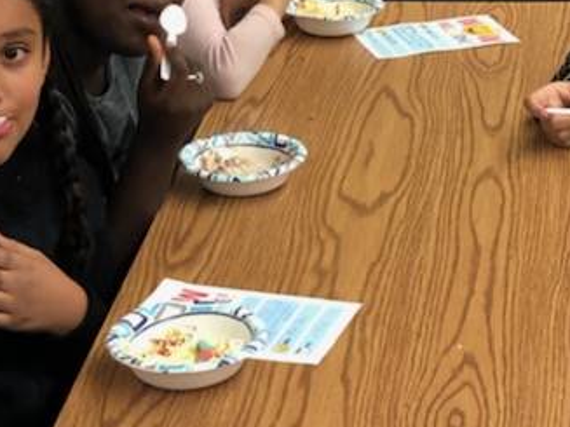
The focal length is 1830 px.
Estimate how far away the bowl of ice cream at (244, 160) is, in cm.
212.3
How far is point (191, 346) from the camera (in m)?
1.669
